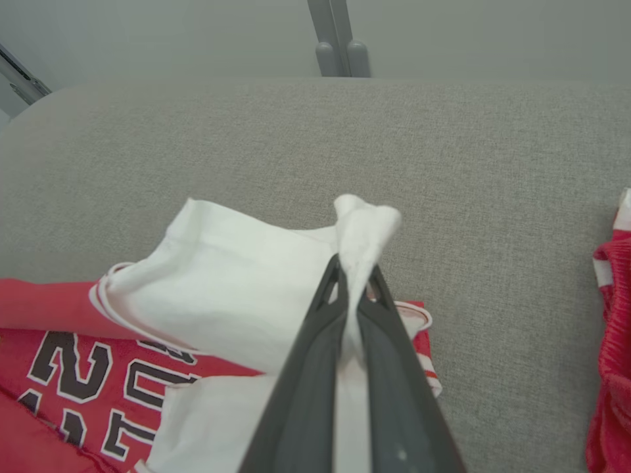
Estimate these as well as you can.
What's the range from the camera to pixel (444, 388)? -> About 17.1 centimeters from the camera.
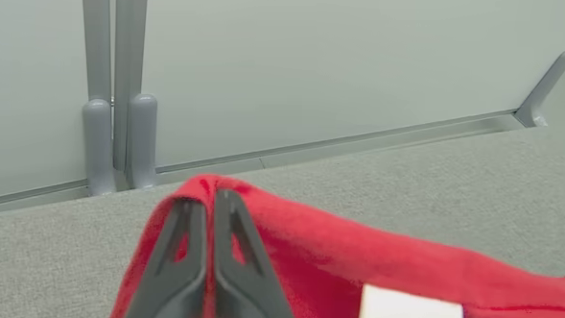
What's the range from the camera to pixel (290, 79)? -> About 77.3 centimeters from the camera.
